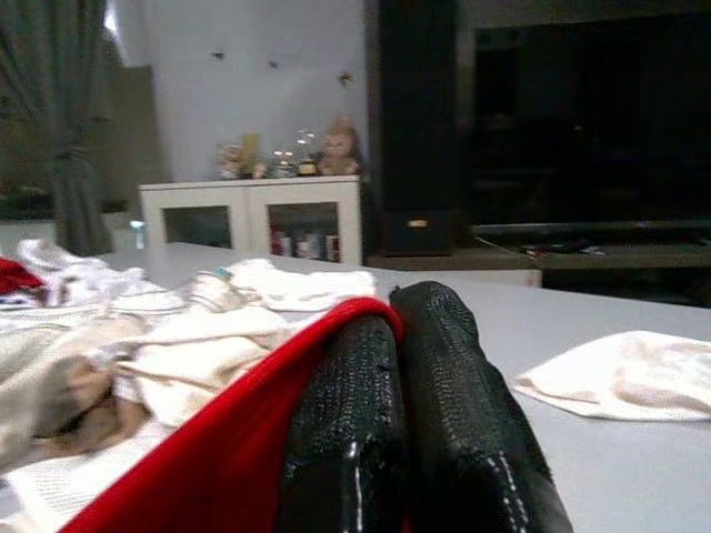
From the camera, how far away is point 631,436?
13.60 inches

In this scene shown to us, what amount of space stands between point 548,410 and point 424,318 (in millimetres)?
368

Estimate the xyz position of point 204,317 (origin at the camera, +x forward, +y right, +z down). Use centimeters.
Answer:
(40.3, -13.4, 5.0)

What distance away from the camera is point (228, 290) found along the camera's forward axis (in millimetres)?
465

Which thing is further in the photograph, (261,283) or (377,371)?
(261,283)

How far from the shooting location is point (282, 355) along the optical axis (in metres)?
0.072

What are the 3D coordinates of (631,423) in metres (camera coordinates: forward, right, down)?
(0.364, 0.233, 0.135)

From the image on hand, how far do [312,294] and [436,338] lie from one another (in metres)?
0.634

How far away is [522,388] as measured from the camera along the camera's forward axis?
1.402 ft

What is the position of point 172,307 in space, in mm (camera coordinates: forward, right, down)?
(534, -217, 55)

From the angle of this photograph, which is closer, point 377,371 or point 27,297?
point 377,371

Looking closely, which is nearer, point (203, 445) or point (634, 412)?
point (203, 445)

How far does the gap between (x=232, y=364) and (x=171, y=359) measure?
0.051m

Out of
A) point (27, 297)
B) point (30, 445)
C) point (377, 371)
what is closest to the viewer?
point (377, 371)

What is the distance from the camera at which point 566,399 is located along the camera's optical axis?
0.401 metres

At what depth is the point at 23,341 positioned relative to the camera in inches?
16.71

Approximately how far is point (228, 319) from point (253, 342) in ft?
0.120

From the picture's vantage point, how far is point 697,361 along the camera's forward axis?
16.44 inches

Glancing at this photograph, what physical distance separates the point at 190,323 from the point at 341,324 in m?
0.347

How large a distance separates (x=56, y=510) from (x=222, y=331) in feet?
0.531

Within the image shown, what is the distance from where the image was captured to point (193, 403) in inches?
13.08

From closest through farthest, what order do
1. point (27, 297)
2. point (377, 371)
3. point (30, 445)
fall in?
point (377, 371), point (30, 445), point (27, 297)

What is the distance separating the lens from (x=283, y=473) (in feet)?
0.190
